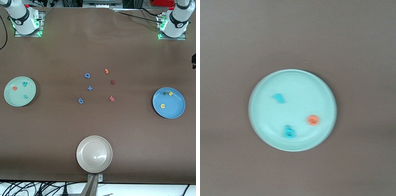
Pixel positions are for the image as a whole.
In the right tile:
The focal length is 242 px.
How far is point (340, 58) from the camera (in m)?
0.52
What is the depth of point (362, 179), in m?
0.62
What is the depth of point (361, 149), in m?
0.59
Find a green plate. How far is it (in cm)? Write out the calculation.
Location: (292, 83)
Edge pixels: (248, 110), (337, 110)
Apparent size = 337 - 248 = 89 px
Real size ≈ 20.6 cm
Depth = focal length · real size / apparent size = 242 · 20.6 / 89 = 56.0 cm
